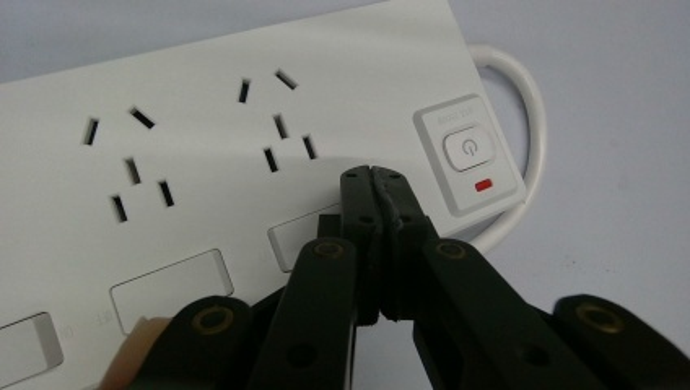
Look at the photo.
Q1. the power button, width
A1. 13 mm.

